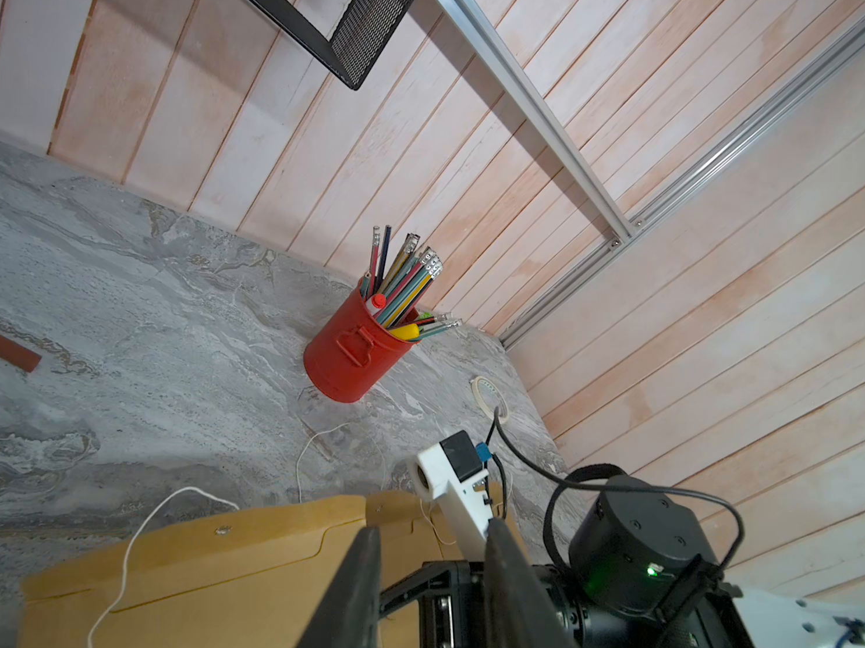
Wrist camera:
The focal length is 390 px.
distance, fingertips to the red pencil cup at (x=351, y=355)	338 mm.
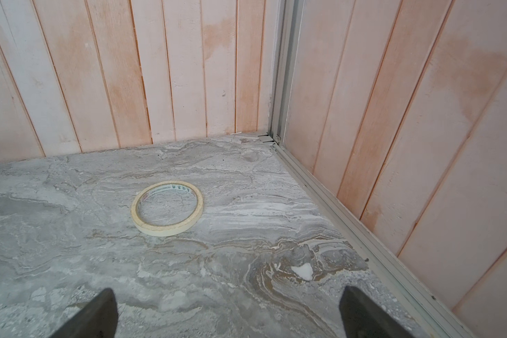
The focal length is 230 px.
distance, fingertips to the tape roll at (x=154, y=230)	204 mm.
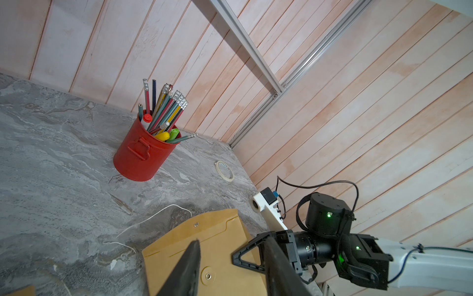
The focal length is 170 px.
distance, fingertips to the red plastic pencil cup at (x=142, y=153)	284 mm.
